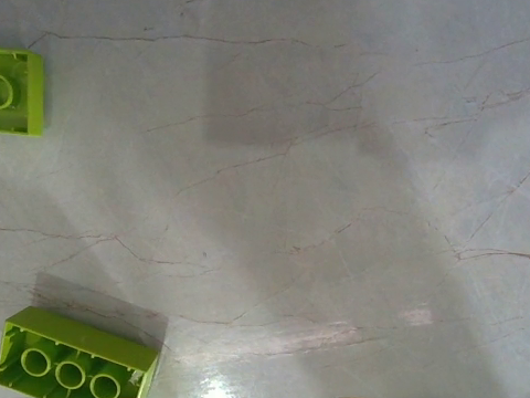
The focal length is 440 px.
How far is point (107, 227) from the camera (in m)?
0.189
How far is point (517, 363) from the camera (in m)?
0.182
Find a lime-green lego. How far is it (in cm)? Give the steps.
Pixel: (56, 359)
Endpoints: (3, 340), (146, 391)
Size in pixels = √((146 - 3)² + (391 - 340)²) = 152 px
Real size ≈ 6.5 cm
Depth = focal length × real size / size in pixels = 440 × 6.5 / 152 = 18.8 cm
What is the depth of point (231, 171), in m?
0.178
